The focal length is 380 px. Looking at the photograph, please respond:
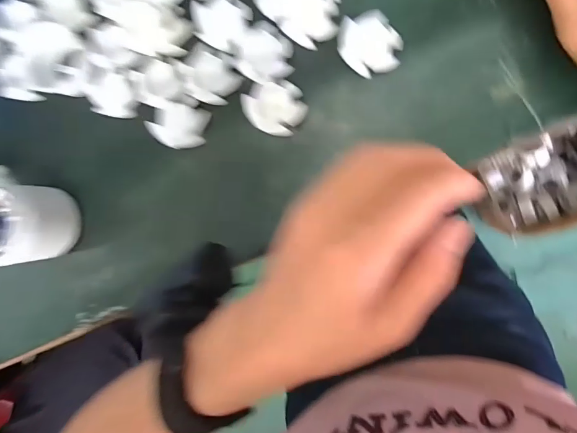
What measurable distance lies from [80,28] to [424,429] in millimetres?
389

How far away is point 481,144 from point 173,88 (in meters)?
0.237

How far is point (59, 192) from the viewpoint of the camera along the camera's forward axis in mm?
318

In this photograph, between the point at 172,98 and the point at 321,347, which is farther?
the point at 172,98

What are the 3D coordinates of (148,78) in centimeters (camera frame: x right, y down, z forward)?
(-11.0, -11.1, 31.4)

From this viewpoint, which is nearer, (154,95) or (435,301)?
(435,301)

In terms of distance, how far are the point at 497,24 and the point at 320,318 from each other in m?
0.233

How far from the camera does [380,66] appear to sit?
261mm

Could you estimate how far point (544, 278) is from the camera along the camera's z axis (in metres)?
0.862

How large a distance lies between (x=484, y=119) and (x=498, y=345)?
27.8 centimetres

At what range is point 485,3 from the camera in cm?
24.1

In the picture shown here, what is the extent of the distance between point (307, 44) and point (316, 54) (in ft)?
0.033

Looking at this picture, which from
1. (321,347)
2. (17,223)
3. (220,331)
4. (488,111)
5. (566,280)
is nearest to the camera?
(321,347)

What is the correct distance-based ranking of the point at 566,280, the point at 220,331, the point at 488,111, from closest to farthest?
1. the point at 220,331
2. the point at 488,111
3. the point at 566,280

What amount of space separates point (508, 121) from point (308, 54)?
0.156m

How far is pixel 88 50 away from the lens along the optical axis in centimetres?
31.8

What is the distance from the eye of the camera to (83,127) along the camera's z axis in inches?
16.11

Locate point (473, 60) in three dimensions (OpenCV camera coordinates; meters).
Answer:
(0.131, -0.111, 0.246)

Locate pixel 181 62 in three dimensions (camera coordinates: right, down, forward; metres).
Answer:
(-0.082, -0.122, 0.303)

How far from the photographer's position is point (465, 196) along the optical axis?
16.1cm

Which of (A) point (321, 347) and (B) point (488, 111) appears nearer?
(A) point (321, 347)

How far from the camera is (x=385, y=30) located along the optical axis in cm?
25.6

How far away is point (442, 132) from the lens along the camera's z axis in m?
0.259
